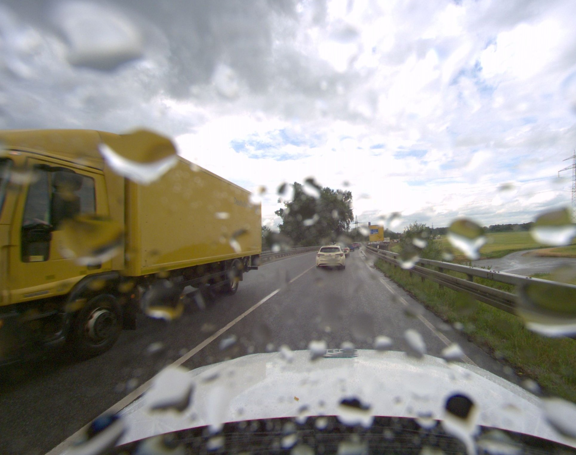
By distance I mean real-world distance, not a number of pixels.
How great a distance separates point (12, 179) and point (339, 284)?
8.72 meters

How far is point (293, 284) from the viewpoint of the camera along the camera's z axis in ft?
36.0

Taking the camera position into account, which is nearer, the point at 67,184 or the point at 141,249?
the point at 67,184

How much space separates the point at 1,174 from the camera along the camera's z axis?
4814 millimetres

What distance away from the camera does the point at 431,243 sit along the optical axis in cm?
1897

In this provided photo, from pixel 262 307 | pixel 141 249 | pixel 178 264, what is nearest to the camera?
pixel 141 249

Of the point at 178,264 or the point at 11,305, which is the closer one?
the point at 11,305

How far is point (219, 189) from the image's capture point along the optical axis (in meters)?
8.04

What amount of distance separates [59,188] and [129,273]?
1.52m

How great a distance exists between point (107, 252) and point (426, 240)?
18222mm

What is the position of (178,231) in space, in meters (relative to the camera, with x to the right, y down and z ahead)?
(-2.09, 0.08, 6.07)

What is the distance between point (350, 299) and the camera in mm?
7660

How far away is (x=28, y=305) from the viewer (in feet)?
13.8

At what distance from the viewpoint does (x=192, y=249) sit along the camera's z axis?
6.56m

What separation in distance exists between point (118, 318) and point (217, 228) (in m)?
3.43

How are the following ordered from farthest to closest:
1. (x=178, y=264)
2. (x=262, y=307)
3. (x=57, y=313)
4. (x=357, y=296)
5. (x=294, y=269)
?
(x=294, y=269) > (x=357, y=296) > (x=262, y=307) > (x=178, y=264) > (x=57, y=313)

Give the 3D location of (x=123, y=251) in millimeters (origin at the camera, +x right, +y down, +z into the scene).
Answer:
(-2559, 389, 5037)

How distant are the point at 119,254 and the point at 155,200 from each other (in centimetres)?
118

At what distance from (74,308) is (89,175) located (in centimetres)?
186

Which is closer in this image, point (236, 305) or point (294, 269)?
point (236, 305)

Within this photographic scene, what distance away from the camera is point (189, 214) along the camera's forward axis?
21.3 ft

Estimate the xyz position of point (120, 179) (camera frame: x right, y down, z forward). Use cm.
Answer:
(-263, -75, 515)

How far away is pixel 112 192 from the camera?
201 inches
